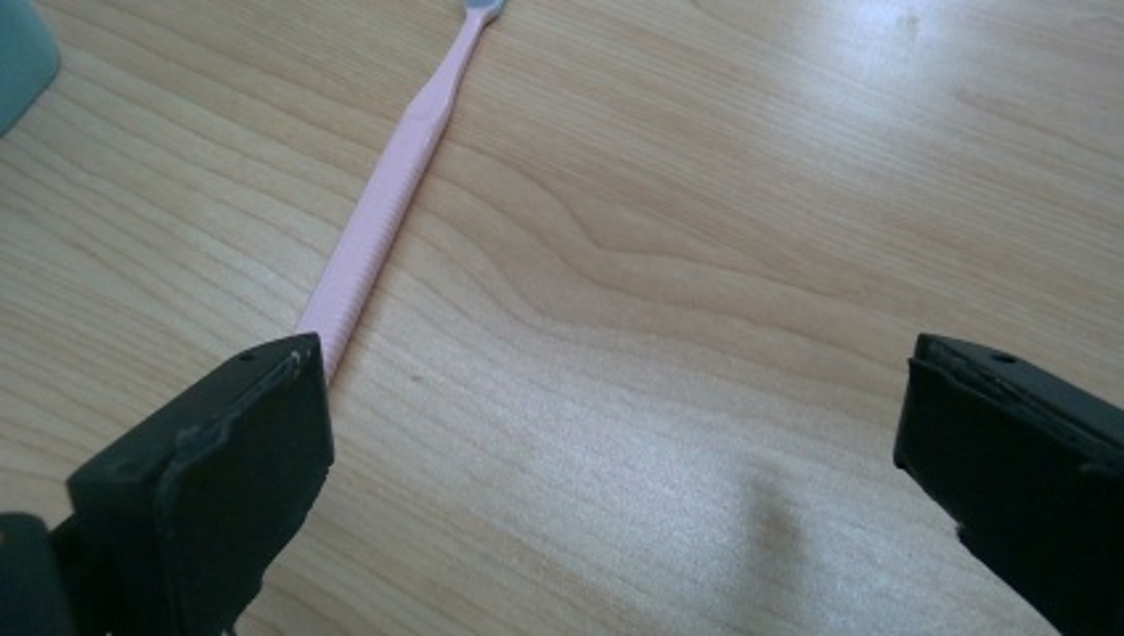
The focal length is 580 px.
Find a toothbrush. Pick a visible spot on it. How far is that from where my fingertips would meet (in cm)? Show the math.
Where the fingertips would meet: pixel (606, 351), depth ≈ 11.2 cm
Toothbrush: pixel (337, 300), depth ≈ 13.8 cm
Forward = object depth - fingertip depth = 13.8 - 11.2 = 2.6 cm
Right of the fingertips ≈ -6.2 cm
Down from the fingertips ≈ -1.0 cm
Straight-line distance = sqrt(forward^2 + right^2 + down^2) = sqrt(2.6^2 + (-6.2)^2 + (-1.0)^2) = 6.8 cm
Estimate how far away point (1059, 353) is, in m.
0.138
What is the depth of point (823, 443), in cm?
12.7
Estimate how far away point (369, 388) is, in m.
0.133
